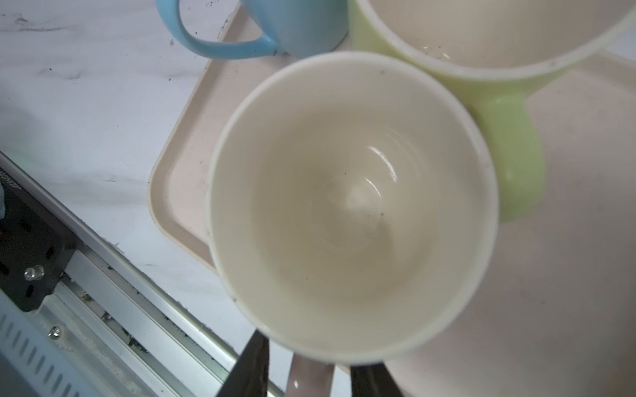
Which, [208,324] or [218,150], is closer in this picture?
[218,150]

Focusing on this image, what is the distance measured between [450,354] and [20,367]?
1.116 ft

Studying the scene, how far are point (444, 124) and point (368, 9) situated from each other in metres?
0.038

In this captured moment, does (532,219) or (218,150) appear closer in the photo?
(218,150)

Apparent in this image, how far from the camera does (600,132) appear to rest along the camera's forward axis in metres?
0.155

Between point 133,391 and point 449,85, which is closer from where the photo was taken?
point 449,85

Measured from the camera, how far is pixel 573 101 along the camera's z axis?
0.518 ft

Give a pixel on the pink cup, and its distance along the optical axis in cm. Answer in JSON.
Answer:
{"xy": [348, 202], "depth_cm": 14.9}

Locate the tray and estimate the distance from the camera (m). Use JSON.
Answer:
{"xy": [580, 296], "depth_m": 0.150}

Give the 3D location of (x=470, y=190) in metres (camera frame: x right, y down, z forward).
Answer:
(0.043, -0.002, 0.073)

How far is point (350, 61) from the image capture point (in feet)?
0.247

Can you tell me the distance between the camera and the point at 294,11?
0.417 ft

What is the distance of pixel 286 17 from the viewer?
0.432 ft

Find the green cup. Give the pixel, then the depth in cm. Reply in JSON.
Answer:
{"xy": [518, 159], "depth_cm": 7.6}

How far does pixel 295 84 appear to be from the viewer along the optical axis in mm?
79

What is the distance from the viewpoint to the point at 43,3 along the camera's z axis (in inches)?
9.12

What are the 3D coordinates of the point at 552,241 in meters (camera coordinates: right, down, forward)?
(0.137, 0.024, 0.154)

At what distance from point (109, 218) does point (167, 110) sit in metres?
0.096

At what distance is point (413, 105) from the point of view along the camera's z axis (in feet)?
0.266

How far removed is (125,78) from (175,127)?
0.251 feet
